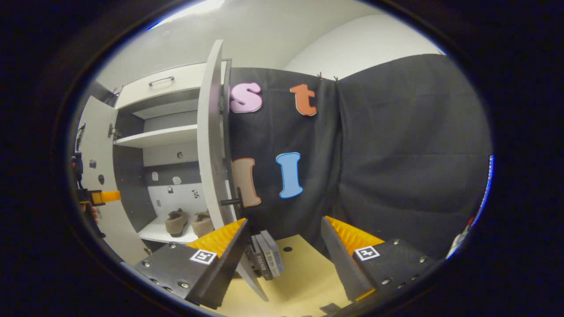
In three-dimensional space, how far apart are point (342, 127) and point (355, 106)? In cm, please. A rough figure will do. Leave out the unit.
20

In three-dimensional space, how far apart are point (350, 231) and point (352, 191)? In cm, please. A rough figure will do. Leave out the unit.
81

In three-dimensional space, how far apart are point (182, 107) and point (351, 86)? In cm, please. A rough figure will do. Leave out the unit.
105

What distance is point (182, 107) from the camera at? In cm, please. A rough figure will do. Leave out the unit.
48

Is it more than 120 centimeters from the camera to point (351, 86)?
No.

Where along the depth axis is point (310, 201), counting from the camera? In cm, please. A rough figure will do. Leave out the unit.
86

